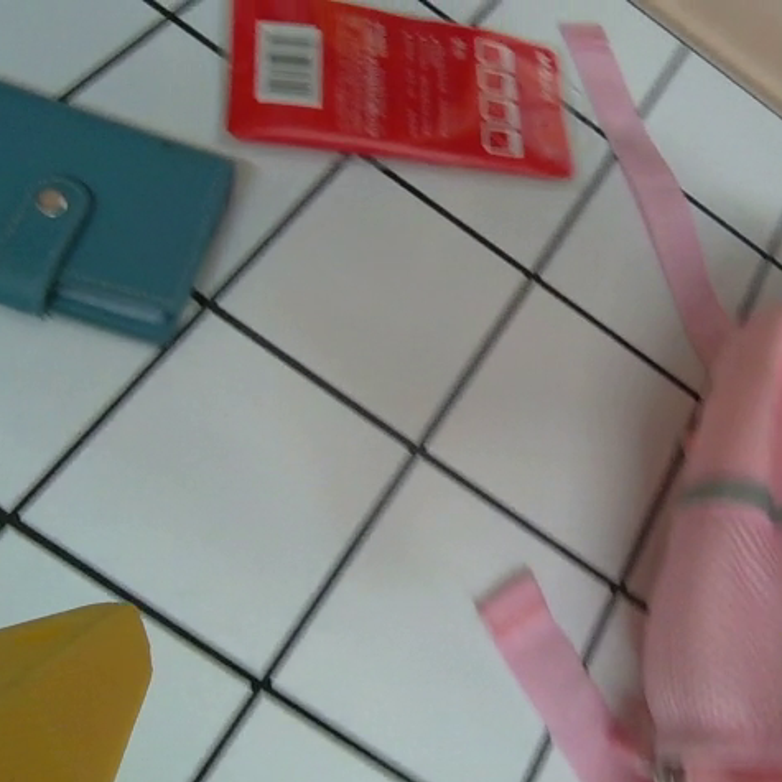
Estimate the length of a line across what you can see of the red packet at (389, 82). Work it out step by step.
Physical span ≈ 16.0 cm
Endpoints: (228, 62), (563, 105)
Span in pixels = sqrt((563 - 228)^2 + (105 - 62)^2) = 338 px
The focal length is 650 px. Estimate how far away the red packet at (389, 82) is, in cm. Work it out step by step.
Distance = focal length * physical span / span in pixels = 650 * 16.0 / 338 = 30.8 cm
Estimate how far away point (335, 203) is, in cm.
28.1
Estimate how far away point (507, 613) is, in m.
0.248
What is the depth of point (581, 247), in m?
0.312
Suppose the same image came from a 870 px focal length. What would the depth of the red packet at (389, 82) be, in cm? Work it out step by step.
Distance = focal length * physical span / span in pixels = 870 * 16.0 / 338 = 41.2 cm
